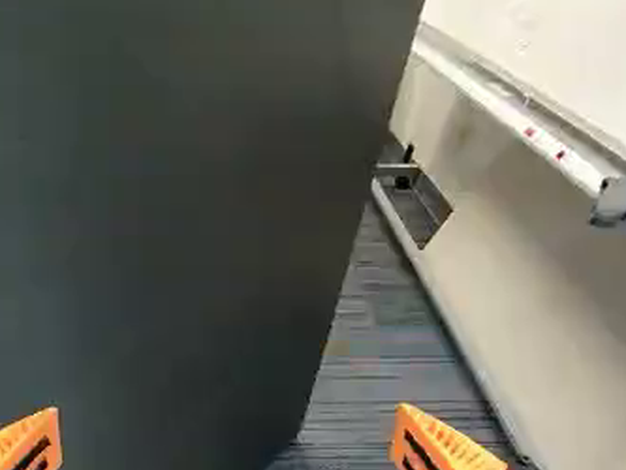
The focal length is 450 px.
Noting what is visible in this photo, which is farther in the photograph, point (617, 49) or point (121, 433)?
point (617, 49)

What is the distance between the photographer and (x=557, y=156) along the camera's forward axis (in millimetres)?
978

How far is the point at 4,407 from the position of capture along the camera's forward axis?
0.342 metres

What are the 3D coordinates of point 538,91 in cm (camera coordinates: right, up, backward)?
(46.3, 29.1, -114.0)

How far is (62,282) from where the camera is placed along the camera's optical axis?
13.44 inches

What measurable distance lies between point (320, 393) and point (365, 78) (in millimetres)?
885

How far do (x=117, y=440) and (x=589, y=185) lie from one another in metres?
0.860

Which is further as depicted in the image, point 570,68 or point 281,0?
point 570,68

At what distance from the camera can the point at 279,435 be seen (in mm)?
960

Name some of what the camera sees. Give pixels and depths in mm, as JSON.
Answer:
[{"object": "ledge", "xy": [536, 136], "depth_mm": 1047}]

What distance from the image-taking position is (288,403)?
912mm

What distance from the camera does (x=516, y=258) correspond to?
4.379 ft

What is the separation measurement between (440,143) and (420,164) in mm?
183

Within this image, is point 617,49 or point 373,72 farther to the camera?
point 617,49

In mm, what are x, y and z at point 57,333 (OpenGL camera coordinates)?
(-225, -85, -356)

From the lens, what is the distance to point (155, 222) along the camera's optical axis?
1.309ft

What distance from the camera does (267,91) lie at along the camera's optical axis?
44.8cm

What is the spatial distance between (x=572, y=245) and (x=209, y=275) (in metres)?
0.964
